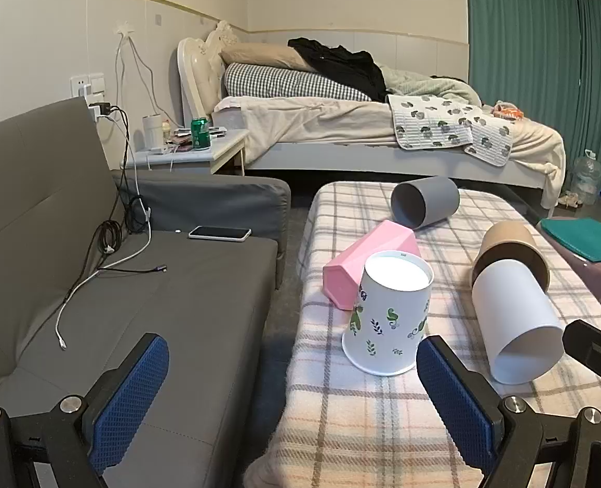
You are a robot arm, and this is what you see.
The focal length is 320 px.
Operator: What's the distance to the desk at (387, 433) from the camera position?
(a) 0.11 m
(b) 0.19 m
Robot: b
Operator: The surface at (228, 95): less than 3 m from camera?
(a) Yes
(b) No
Robot: a
Operator: What's the depth of the surface at (413, 228) in this frame?
(a) 0.26 m
(b) 0.77 m
(c) 0.45 m
(d) 0.16 m
Robot: c
Operator: Is the surface at (105, 261) set back farther from the camera than the surface at (278, 16)?
(a) No
(b) Yes
Robot: a
